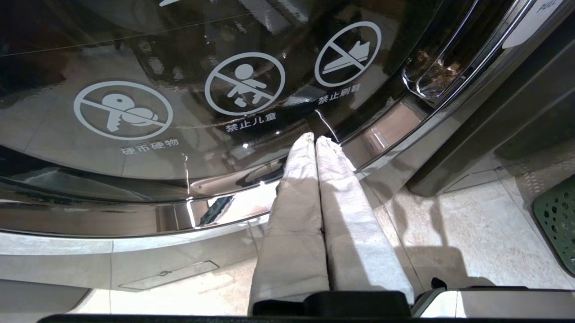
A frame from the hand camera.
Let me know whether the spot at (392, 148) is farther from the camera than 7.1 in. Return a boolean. True
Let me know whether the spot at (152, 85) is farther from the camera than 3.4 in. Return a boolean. True
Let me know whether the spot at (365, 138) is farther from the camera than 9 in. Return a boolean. True
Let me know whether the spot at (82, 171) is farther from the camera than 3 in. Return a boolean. True
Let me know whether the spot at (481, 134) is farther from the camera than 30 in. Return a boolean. False
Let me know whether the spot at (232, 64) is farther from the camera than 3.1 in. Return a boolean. True
